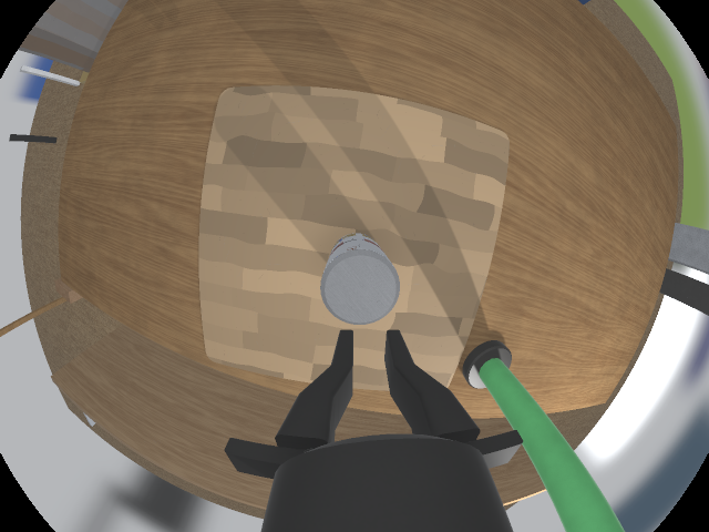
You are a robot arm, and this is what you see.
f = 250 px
the can located at (x=359, y=280) depth estimate:
19.8 centimetres
pixel (x=538, y=231) z distance from camera:
31.5 centimetres
pixel (x=409, y=31) camera range:
24.0 centimetres
est. distance the can located at (x=359, y=280) to pixel (x=110, y=293):
51.0 centimetres
